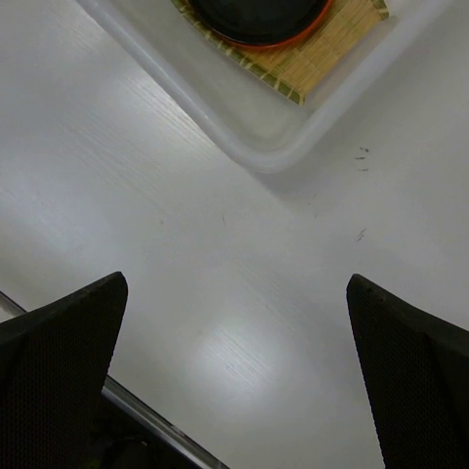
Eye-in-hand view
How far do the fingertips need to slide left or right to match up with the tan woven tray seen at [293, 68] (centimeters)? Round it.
right 5 cm
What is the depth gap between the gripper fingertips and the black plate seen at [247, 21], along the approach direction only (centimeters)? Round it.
32 cm
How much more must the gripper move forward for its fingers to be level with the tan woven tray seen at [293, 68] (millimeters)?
302 mm
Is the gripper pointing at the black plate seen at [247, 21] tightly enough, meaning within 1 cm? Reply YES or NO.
NO
